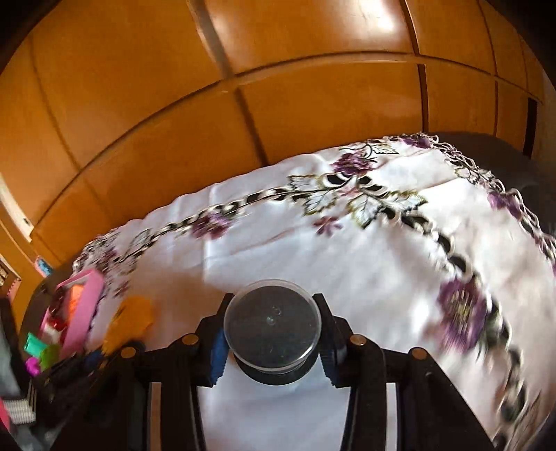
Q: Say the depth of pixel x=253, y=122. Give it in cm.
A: 33.1
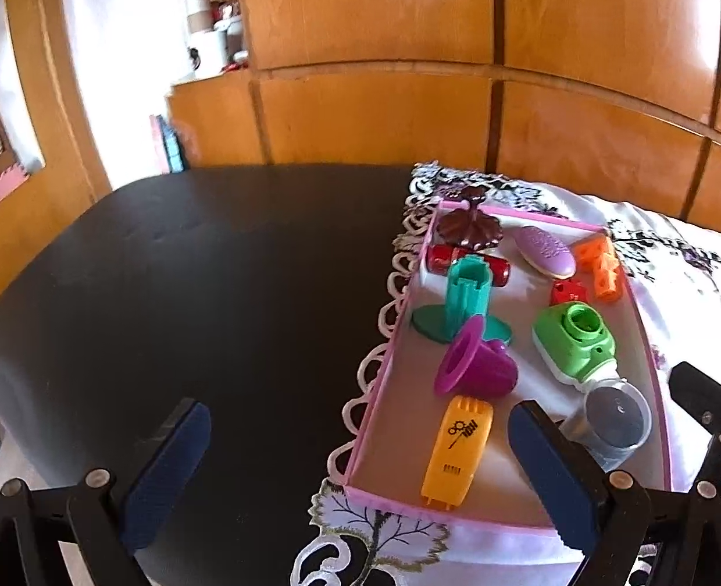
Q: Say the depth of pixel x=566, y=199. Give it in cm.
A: 41.6
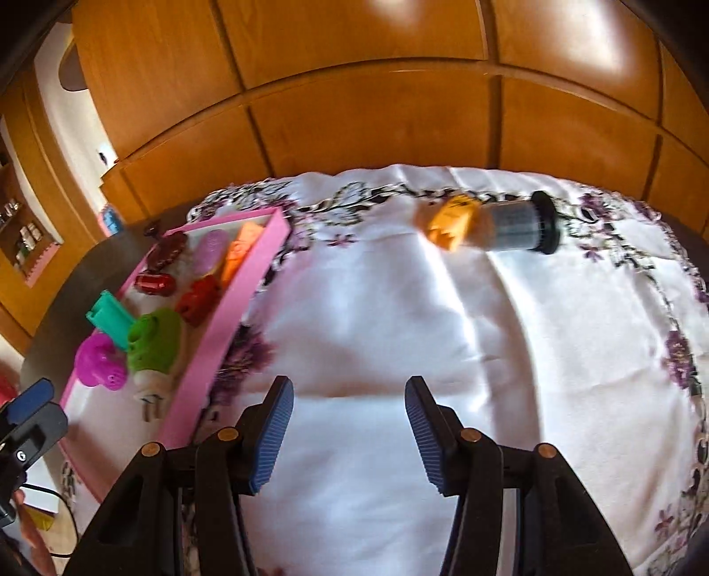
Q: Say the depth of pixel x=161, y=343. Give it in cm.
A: 16.0
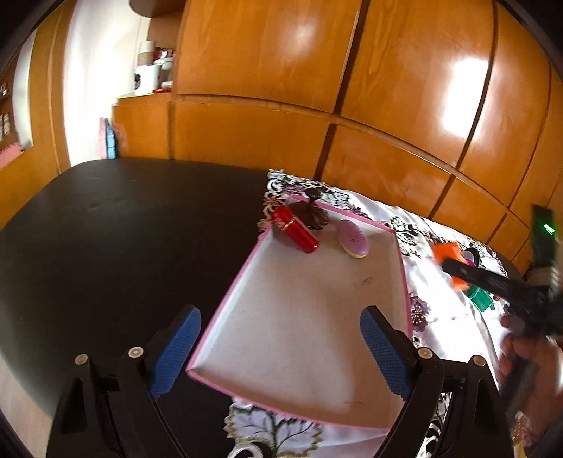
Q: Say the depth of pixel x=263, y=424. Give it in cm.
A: 12.9
